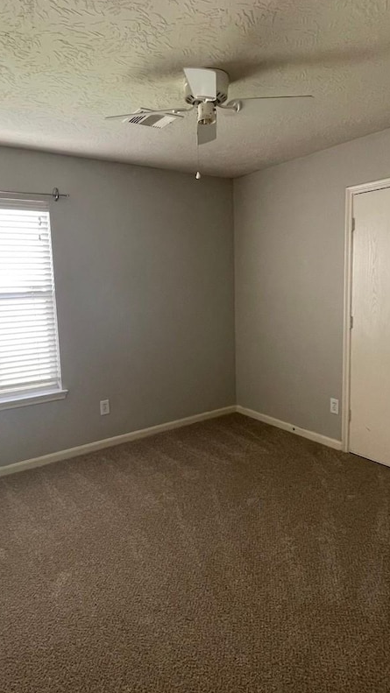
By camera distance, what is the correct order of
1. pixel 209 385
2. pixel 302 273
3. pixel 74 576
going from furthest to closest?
1. pixel 209 385
2. pixel 302 273
3. pixel 74 576

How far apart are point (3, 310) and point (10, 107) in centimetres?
141

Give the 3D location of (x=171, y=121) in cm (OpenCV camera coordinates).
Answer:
(-13, -118, 214)

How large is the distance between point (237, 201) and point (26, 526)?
3371 mm

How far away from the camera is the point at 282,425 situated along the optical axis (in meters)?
4.02

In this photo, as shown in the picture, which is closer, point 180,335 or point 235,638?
point 235,638

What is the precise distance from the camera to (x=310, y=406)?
3739mm

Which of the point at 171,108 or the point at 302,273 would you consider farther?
the point at 302,273

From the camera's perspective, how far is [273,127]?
106 inches

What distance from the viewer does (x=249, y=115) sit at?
2432mm

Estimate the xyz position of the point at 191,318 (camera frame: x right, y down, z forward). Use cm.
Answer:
(-4, -28, 407)

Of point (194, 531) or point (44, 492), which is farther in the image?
point (44, 492)

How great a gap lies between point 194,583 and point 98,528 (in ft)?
2.43

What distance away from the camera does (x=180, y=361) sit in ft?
13.3

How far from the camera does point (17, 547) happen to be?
235cm

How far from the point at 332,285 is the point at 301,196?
83cm

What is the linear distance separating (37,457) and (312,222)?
9.78 ft

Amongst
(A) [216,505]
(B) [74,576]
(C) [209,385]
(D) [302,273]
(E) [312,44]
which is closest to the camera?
(E) [312,44]

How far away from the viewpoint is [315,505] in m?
2.71

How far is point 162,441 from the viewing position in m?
3.78

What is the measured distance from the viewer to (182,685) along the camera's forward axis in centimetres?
155

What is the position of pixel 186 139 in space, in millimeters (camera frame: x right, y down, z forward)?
(-64, -1443, 2845)

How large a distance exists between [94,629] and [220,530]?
0.89 m
